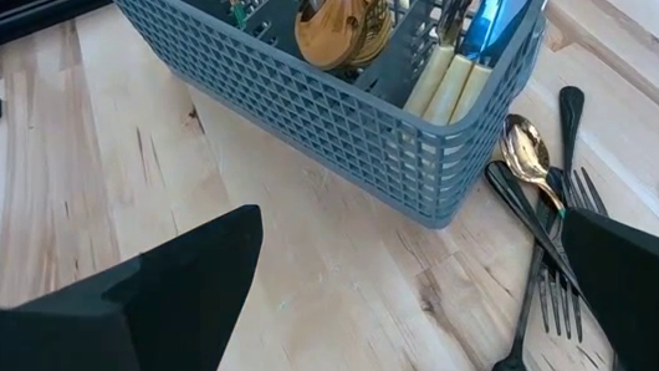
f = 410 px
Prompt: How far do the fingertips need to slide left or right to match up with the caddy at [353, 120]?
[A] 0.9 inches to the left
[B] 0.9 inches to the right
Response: [A] 0.9 inches to the left

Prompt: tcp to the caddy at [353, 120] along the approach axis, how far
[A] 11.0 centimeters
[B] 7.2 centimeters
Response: [A] 11.0 centimeters

